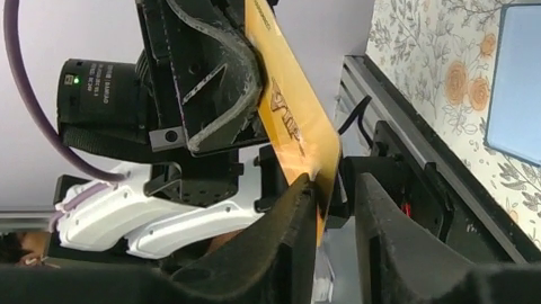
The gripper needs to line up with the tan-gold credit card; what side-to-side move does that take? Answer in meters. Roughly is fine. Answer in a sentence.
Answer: In the left-right direction, the tan-gold credit card is displaced from the claw by 0.01 m to the left.
